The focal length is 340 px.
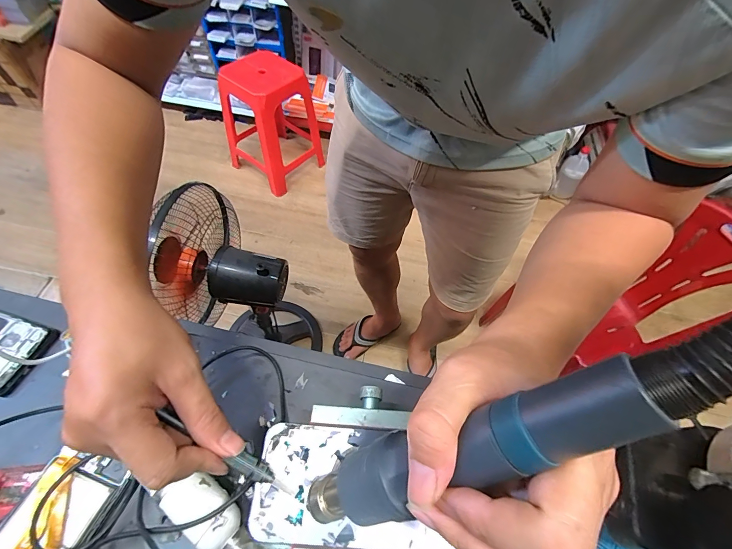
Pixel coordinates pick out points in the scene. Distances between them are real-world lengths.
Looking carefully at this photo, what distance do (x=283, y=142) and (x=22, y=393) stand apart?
1.496m

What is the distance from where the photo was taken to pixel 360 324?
117.2 cm

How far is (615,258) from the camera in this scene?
0.282 m

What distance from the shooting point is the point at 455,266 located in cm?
64.0

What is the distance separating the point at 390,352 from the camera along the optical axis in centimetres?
117.0

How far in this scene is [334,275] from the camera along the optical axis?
1.323 meters

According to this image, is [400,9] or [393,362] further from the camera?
[393,362]

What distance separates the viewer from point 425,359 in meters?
1.088

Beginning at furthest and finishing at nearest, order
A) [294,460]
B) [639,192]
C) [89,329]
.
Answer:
[639,192], [294,460], [89,329]

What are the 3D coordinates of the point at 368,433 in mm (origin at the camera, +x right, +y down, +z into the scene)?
(2, 128, 271)

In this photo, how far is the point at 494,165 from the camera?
1.659 ft

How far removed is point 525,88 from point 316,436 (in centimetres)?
32.3

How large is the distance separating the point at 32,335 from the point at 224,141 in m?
1.518

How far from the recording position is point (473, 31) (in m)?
0.240

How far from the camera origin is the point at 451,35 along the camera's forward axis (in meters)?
0.245

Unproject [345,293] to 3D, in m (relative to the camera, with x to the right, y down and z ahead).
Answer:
(-0.079, 0.071, 1.284)

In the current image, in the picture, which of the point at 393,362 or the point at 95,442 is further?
the point at 393,362

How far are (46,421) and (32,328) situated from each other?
0.359 feet

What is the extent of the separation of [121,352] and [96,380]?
0.018 meters

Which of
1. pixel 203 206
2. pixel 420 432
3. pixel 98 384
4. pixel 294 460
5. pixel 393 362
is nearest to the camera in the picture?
pixel 420 432

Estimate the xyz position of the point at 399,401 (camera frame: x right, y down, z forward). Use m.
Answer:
(0.037, 0.136, 0.362)

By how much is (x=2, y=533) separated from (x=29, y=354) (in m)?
0.160

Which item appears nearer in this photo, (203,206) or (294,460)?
(294,460)
